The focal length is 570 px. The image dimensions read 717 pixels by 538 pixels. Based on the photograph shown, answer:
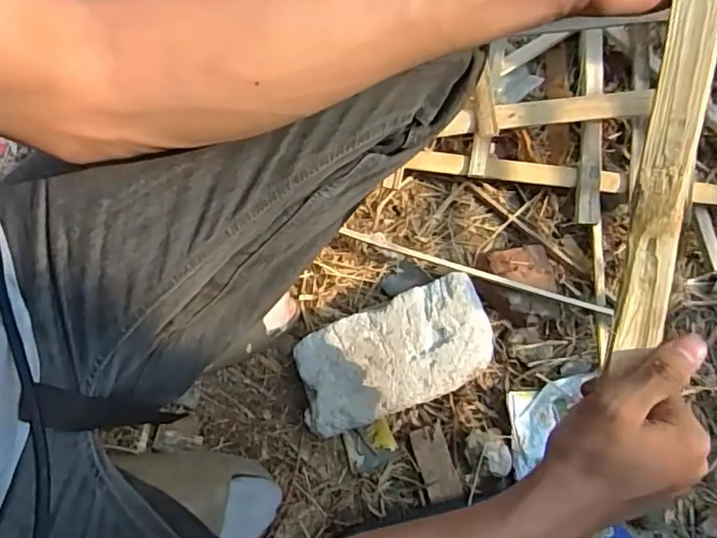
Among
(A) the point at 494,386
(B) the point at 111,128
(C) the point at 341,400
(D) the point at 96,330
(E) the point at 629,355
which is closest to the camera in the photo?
(B) the point at 111,128

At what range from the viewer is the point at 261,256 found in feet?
1.38

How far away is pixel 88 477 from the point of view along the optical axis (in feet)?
1.25

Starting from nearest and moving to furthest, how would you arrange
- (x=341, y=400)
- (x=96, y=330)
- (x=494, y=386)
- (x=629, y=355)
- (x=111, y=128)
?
(x=111, y=128), (x=629, y=355), (x=96, y=330), (x=341, y=400), (x=494, y=386)

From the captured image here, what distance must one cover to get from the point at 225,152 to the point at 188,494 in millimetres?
359

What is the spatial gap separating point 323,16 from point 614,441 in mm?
270

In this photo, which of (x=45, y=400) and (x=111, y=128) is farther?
(x=45, y=400)

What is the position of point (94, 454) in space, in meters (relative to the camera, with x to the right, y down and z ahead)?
(-0.180, 0.127, 0.393)

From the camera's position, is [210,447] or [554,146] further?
[554,146]

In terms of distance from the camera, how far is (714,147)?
658 mm

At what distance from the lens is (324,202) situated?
394 mm

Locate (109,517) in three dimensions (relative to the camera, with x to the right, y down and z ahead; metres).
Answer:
(-0.159, 0.158, 0.368)

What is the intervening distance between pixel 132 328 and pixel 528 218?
44.0 cm

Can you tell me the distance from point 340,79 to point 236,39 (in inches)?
2.10

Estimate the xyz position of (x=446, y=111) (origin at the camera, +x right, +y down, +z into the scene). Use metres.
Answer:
(0.055, -0.098, 0.354)

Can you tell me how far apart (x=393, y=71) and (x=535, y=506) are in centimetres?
24.6

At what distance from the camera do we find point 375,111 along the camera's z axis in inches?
13.16

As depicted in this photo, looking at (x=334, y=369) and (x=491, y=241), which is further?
(x=491, y=241)

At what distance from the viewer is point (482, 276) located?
0.59 meters

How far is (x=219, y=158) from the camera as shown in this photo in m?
0.34

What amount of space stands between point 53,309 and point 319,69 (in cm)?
23.8

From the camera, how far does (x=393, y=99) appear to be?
1.090 feet

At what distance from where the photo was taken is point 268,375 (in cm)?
62.4
